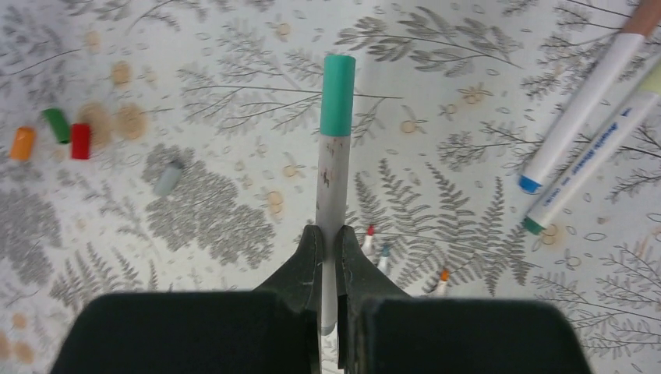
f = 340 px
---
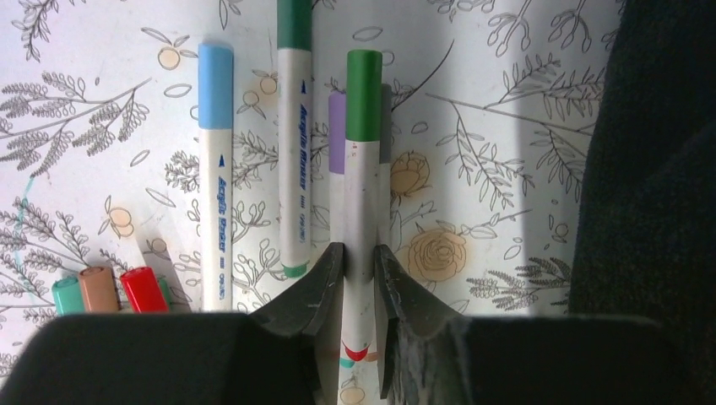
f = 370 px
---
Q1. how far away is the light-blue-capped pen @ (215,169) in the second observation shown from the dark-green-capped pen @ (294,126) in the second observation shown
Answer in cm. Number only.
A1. 3.7

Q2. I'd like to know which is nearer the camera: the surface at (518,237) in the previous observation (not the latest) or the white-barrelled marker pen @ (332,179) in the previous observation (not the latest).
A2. white-barrelled marker pen @ (332,179) in the previous observation (not the latest)

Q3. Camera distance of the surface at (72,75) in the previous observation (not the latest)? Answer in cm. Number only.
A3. 28.4

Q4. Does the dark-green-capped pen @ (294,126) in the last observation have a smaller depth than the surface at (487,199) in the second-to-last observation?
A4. yes

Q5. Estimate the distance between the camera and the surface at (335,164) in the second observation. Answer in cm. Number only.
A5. 14.2

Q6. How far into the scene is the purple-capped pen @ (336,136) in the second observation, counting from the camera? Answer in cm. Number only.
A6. 14.1

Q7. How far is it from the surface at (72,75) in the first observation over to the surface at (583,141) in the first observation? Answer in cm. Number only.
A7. 38.4

